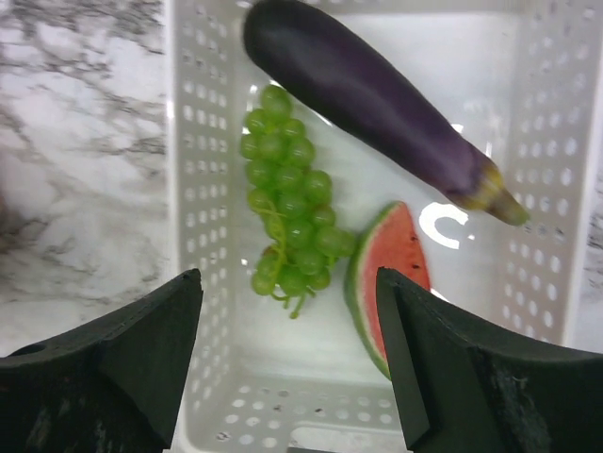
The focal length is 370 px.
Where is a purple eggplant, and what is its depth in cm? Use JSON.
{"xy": [335, 75], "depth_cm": 21.1}
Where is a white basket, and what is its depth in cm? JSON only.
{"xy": [507, 68], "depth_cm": 23.7}
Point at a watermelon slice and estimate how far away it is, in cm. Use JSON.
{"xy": [390, 244], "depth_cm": 23.9}
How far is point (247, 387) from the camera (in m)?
0.280
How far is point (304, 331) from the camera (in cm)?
28.5
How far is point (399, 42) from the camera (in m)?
0.243
